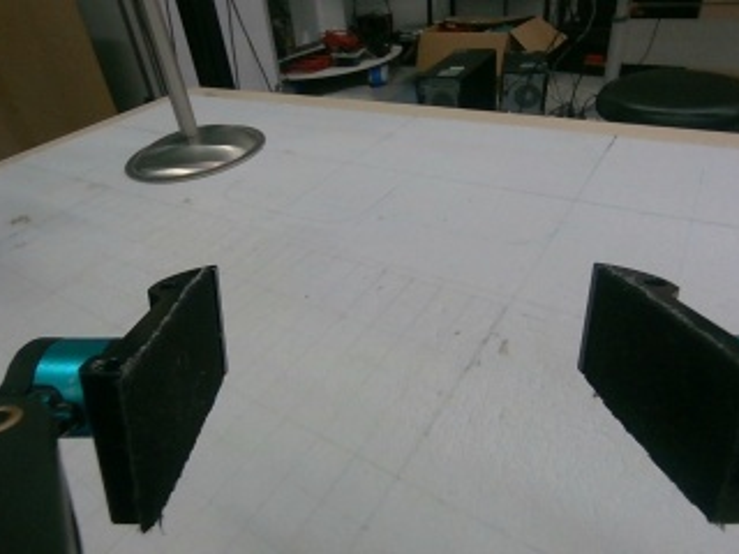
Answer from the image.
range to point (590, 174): 0.40 meters
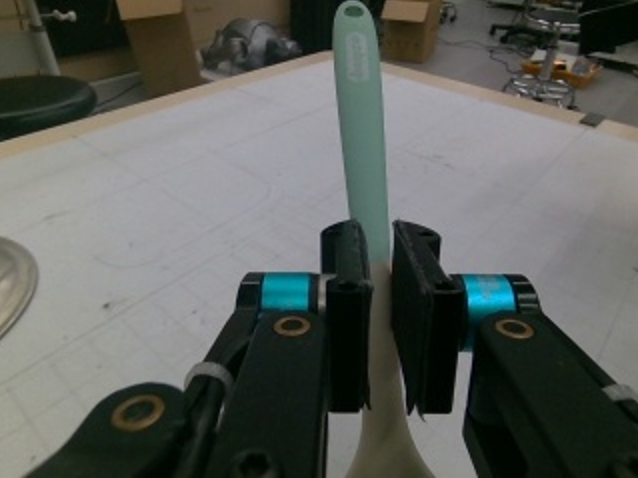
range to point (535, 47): 3.12 meters
